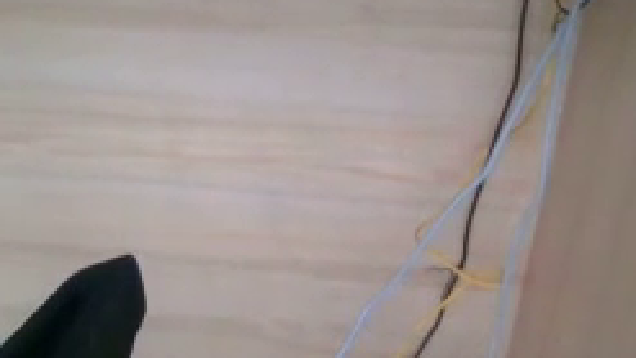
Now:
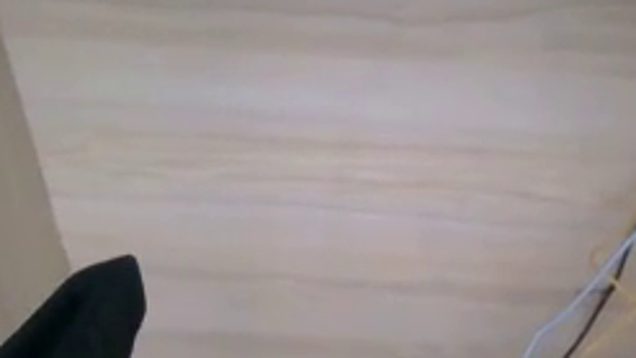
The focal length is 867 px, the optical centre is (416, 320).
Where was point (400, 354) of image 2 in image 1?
[262, 332]
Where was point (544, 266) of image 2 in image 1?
[389, 244]
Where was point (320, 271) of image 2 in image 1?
[169, 247]
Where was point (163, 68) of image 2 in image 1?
out of view
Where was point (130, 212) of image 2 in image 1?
out of view
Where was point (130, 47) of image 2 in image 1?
out of view
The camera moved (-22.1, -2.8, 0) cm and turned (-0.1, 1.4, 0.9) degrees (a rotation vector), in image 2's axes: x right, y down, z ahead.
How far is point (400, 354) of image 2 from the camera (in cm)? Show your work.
Match in image 1: (262, 332)
Lens distortion: small
Without the rotation = (262, 332) rotated by (0.1, -1.4, -0.9) degrees = (240, 333)
Parallax in x = 240 - 400 = -160 px
Pixels from centre = 240 - 416 = -176 px
Depth = (focal length * move right - pixels from centre * move ahead) / parallax = (867 * (-22.1) - (-176) * 0) / (-160) = (-19160.7 - 0) / (-160) = -19160.7 / (-160) = 119.8 cm
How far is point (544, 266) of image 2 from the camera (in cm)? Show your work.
Match in image 1: (389, 244)
Lens distortion: small
Without the rotation = (389, 244) rotated by (0.1, -1.4, -0.9) degrees = (367, 243)
Parallax in x = 367 - 544 = -177 px
Pixels from centre = 367 - 416 = -49 px
Depth = (focal length * move right - pixels from centre * move ahead) / parallax = (867 * (-22.1) - (-49) * 0) / (-177) = (-19160.7 - 0) / (-177) = -19160.7 / (-177) = 108.3 cm
